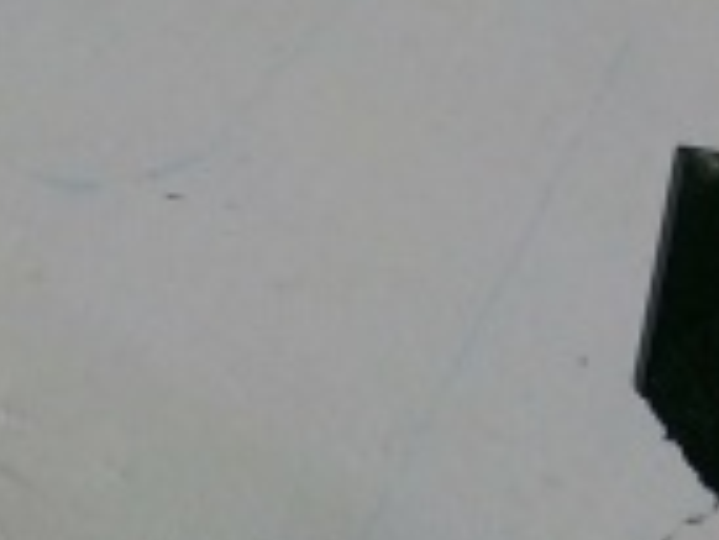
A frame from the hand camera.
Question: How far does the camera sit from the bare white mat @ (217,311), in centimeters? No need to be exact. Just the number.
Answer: 23

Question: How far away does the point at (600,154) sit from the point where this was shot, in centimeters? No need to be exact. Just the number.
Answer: 29

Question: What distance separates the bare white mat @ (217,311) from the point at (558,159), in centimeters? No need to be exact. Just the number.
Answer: 10

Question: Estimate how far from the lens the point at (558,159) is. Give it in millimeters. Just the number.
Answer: 288

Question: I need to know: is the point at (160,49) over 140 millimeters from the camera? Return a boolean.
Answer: true

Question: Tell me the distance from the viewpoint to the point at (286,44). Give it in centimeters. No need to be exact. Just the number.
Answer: 30

